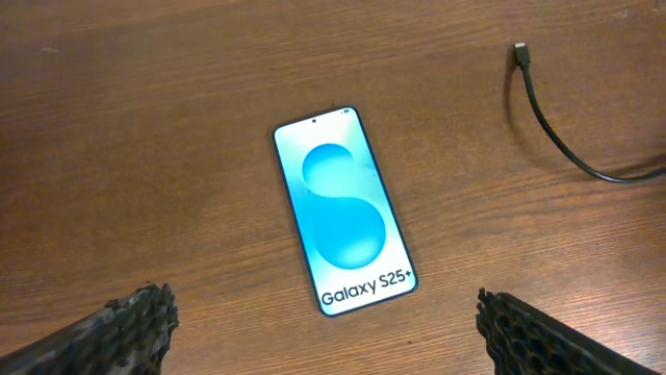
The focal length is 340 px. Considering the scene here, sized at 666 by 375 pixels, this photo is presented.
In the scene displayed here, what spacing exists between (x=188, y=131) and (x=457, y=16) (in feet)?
0.899

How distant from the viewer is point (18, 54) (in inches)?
12.92

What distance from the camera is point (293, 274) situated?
0.855 ft

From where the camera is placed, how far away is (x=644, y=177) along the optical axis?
26.0 cm

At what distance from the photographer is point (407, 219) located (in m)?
0.270

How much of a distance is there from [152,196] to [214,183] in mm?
54

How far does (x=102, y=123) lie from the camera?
304mm

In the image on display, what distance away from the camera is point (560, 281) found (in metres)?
0.252

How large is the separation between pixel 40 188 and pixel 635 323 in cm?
48.4

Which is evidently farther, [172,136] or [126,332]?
[172,136]

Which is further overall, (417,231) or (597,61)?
(597,61)

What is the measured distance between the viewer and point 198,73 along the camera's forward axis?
12.40 inches

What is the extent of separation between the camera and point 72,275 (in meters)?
0.266

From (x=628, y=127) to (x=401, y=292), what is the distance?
242mm

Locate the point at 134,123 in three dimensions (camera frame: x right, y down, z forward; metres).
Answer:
(-0.179, -0.058, 0.303)

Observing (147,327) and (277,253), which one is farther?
(277,253)

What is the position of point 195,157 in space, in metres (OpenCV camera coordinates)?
(-0.119, -0.026, 0.291)

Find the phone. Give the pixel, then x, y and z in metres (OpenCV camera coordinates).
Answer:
(346,208), at (0.010, 0.016, 0.265)
